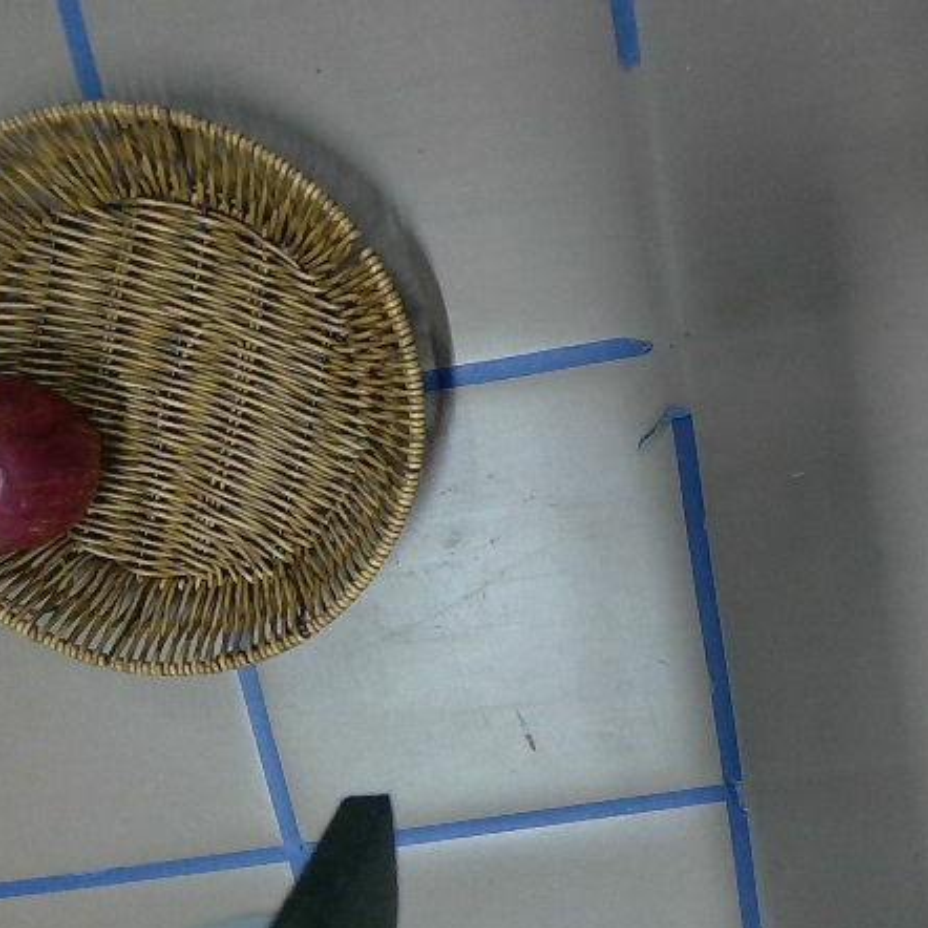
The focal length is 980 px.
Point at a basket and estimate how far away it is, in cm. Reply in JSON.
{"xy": [127, 257], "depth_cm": 44.9}
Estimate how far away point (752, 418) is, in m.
0.471
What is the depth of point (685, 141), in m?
0.438
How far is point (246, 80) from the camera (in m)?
0.433
